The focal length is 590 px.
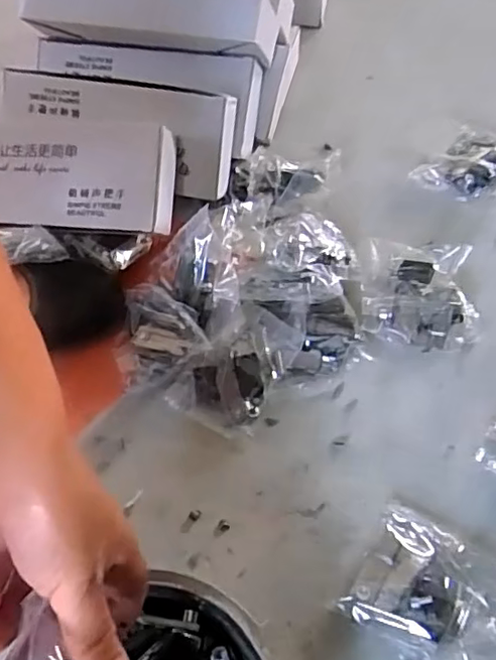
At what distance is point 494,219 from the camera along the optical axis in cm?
56.1

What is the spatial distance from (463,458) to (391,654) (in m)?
0.147

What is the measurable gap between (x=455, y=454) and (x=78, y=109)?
0.438 metres

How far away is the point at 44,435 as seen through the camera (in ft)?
0.801

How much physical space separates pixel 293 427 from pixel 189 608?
0.155 meters

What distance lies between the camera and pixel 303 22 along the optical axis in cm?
70.4

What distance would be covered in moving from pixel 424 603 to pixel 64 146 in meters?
0.442

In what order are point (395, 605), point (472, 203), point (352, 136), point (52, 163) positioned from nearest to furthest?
1. point (395, 605)
2. point (52, 163)
3. point (472, 203)
4. point (352, 136)

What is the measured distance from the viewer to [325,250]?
1.670 feet

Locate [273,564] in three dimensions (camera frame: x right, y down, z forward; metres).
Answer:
(0.018, 0.166, 0.423)

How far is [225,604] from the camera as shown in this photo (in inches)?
14.24

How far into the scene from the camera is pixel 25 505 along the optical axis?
0.797ft

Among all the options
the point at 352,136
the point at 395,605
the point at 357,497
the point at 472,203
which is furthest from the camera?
the point at 352,136

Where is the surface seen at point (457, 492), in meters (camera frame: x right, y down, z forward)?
(0.153, 0.119, 0.443)

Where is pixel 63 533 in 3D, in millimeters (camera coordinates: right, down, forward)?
(-78, 86, 247)

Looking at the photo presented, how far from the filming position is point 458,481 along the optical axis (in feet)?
1.465

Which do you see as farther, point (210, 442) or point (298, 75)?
point (298, 75)

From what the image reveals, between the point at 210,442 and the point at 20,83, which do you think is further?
the point at 20,83

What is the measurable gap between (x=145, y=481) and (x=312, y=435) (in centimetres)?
13.3

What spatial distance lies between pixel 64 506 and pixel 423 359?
33.6cm

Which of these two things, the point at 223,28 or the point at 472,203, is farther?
the point at 472,203

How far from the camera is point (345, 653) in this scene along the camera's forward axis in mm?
395

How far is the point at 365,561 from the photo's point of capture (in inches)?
16.39
